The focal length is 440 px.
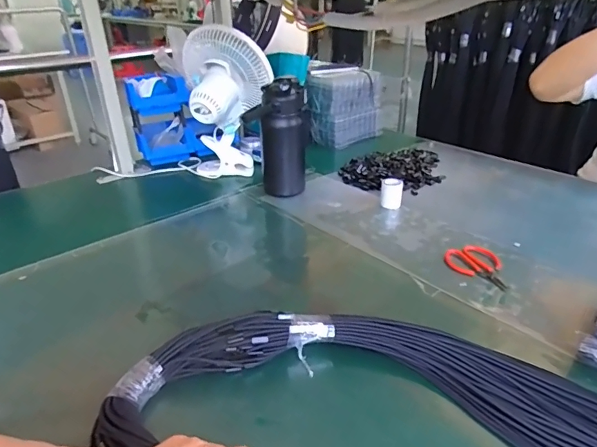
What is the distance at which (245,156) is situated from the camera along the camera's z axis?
1.105 meters

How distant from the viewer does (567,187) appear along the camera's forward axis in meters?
1.070

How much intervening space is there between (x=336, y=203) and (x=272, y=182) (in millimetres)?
147

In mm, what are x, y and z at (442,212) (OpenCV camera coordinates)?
(288, -21, 878)

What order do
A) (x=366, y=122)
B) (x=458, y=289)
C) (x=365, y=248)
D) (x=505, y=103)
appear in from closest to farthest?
(x=458, y=289)
(x=365, y=248)
(x=366, y=122)
(x=505, y=103)

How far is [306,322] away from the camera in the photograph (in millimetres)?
537

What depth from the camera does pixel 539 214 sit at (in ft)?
3.005

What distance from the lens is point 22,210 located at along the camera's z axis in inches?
40.28

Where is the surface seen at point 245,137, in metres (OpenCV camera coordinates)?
(-0.151, -0.244, 1.247)

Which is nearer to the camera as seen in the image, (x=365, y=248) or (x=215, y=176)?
(x=365, y=248)

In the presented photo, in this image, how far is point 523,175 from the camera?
1.096 metres

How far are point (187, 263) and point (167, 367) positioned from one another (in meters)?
0.611

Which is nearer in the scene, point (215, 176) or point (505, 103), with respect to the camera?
point (215, 176)

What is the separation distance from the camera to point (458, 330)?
596mm

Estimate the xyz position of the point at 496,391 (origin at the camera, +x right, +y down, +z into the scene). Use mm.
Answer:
(214, 181, 474)

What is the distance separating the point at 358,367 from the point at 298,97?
0.563 m

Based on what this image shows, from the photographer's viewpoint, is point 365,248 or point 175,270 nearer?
point 365,248

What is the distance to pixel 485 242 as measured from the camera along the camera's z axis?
0.762 meters

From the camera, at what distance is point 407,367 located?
0.504m

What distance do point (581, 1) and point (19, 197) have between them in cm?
158.9

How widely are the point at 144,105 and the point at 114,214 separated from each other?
0.903 feet

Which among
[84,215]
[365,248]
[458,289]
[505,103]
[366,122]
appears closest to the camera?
[458,289]

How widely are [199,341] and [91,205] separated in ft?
2.287
